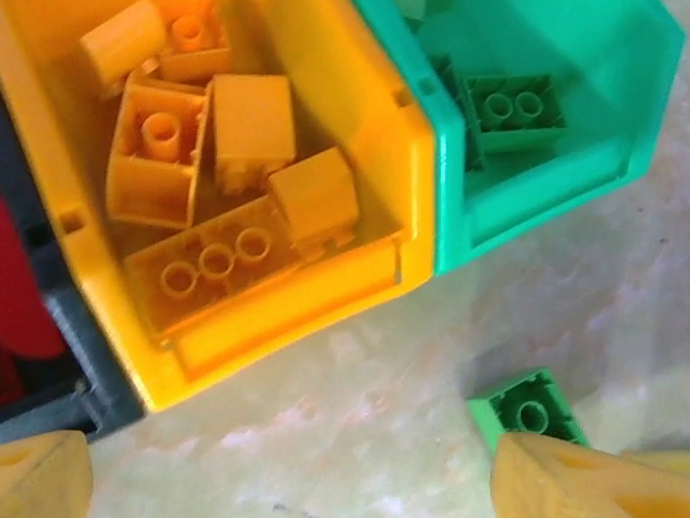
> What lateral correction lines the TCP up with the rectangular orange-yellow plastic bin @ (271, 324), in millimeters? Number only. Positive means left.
+8
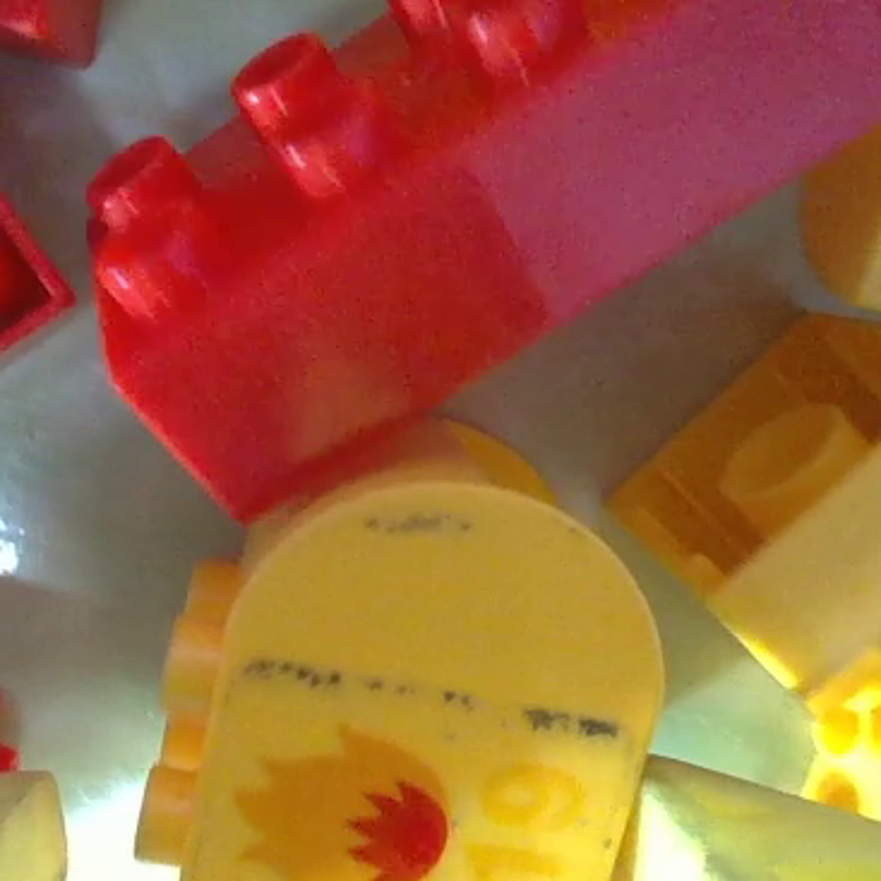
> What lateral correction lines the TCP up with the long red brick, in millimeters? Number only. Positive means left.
-12
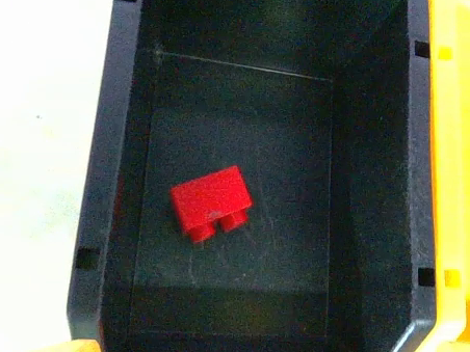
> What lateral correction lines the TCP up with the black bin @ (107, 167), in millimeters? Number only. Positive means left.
+50
